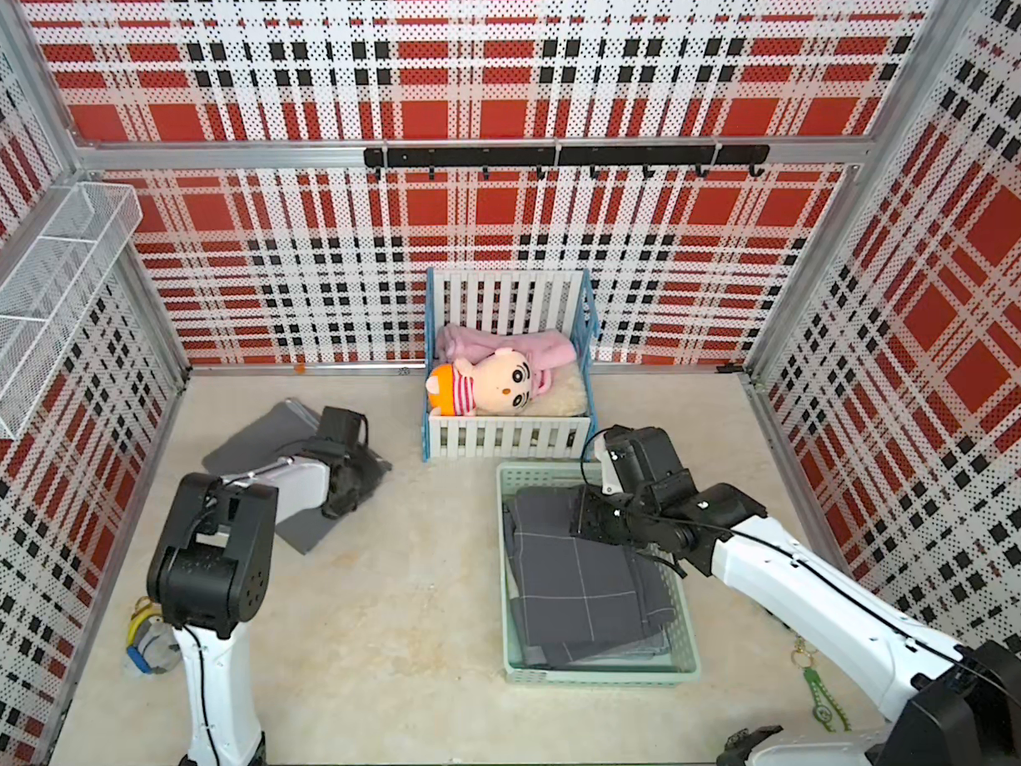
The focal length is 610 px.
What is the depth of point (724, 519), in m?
0.57
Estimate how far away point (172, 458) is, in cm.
110.9
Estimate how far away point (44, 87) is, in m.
0.83
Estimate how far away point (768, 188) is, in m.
0.98
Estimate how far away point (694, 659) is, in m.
0.79
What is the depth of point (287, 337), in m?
1.24
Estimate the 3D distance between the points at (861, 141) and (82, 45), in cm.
111.7
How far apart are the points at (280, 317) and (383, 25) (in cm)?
56.9
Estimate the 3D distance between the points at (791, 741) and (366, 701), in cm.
50.9
